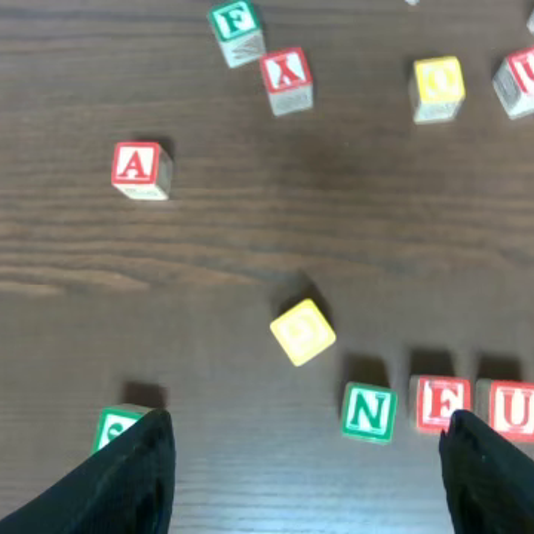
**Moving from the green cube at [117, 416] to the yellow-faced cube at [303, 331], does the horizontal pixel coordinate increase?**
yes

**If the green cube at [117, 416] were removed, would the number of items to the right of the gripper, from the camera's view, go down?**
no

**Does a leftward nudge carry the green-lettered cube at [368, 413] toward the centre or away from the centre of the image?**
toward the centre

